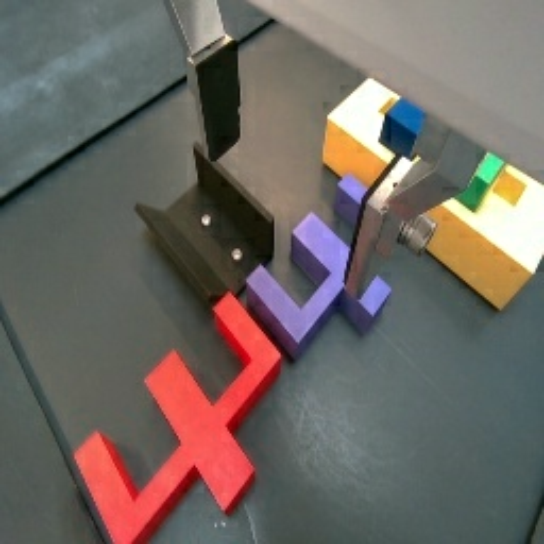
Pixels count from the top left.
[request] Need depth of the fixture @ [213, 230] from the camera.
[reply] 36.6 centimeters.
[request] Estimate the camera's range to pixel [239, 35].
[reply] 53.3 centimeters.
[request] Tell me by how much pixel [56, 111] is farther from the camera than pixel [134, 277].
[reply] 6.2 centimeters.
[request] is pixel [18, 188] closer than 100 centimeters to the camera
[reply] Yes.
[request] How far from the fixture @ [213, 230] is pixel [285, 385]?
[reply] 15.0 centimeters.
